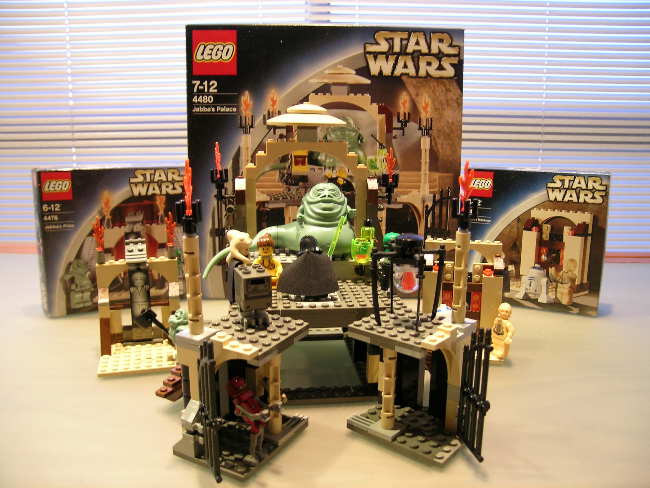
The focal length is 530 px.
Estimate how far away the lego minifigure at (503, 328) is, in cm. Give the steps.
Edge pixels: (505, 302), (501, 362)
Actual span ≈ 4.6 cm
Span in the image = √((505 − 501)² + (362 − 302)²) = 60 px
Depth = focal length × actual span ÷ span in the image = 530 × 4.6 ÷ 60 = 40.6 cm
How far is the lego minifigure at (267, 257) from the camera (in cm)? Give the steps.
Edge pixels: (259, 238), (276, 288)
Actual span ≈ 3.7 cm
Span in the image = √((276 − 259)² + (288 − 238)²) = 53 px
Depth = focal length × actual span ÷ span in the image = 530 × 3.7 ÷ 53 = 37.0 cm
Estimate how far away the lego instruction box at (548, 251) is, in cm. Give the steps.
Edge pixels: (540, 170), (540, 308)
Actual span ≈ 14.9 cm
Span in the image = 308 − 170 = 138 px
Depth = focal length × actual span ÷ span in the image = 530 × 14.9 ÷ 138 = 57.2 cm
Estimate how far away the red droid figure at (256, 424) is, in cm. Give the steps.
Edge pixels: (237, 376), (257, 464)
Actual span ≈ 4.8 cm
Span in the image = √((257 − 237)² + (464 − 376)²) = 90 px
Depth = focal length × actual span ÷ span in the image = 530 × 4.8 ÷ 90 = 28.3 cm
